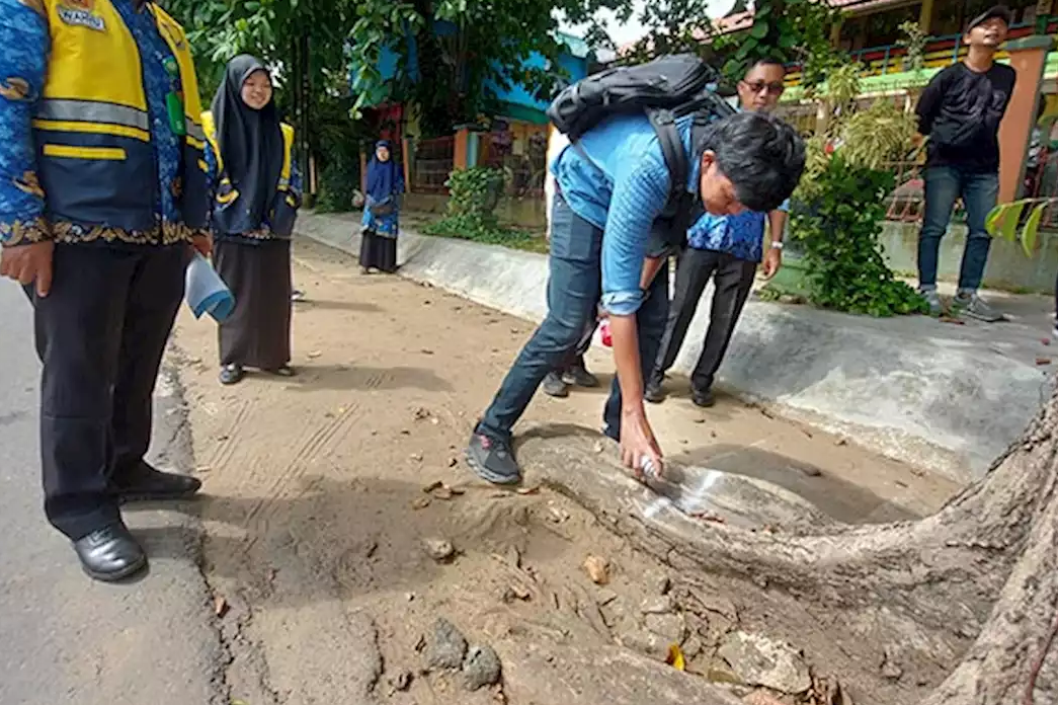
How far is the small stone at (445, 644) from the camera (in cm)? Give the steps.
Endpoints: (444, 619), (444, 669)
True size ≈ 12.8 cm
Apparent size = 669 − 619 = 50 px
Focal length ≈ 650 px
Depth = focal length × true size ÷ apparent size = 650 × 12.8 ÷ 50 = 166.4 cm
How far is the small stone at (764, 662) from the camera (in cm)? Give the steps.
Endpoints: (718, 650), (810, 672)
True size ≈ 24.7 cm
Apparent size = √((810 − 718)² + (672 − 650)²) = 95 px
Depth = focal length × true size ÷ apparent size = 650 × 24.7 ÷ 95 = 169.0 cm
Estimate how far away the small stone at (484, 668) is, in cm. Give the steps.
Endpoints: (480, 647), (480, 688)
True size ≈ 10.2 cm
Apparent size = 688 − 647 = 41 px
Depth = focal length × true size ÷ apparent size = 650 × 10.2 ÷ 41 = 161.7 cm
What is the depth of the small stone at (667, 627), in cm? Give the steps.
Endpoints: (643, 628), (686, 628)
True size ≈ 12.2 cm
Apparent size = 686 − 643 = 43 px
Depth = focal length × true size ÷ apparent size = 650 × 12.2 ÷ 43 = 184.4 cm
